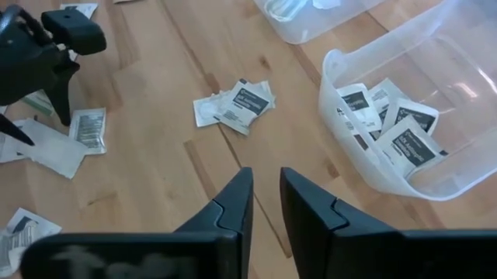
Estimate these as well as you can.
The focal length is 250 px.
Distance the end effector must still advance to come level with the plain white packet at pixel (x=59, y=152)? Approximately 16.9 centimetres
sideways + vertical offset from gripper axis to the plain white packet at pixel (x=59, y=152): Left 22.8 centimetres and down 6.2 centimetres
